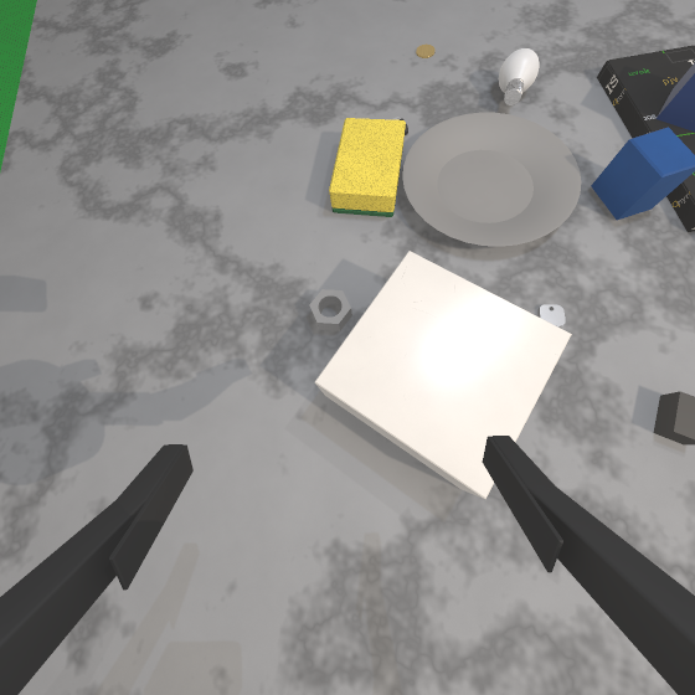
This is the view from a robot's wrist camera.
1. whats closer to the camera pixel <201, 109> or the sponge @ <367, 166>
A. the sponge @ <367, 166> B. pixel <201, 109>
A.
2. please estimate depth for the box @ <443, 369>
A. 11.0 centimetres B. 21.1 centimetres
B.
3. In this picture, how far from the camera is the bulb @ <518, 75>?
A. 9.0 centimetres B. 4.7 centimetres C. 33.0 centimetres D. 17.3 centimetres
C.
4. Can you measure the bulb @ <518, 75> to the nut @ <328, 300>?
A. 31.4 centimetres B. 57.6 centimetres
A.
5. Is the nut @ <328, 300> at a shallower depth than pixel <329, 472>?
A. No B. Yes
A.
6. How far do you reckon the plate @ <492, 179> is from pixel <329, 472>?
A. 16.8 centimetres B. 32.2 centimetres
B.
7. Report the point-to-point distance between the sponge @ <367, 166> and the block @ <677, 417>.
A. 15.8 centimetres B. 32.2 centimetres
B.
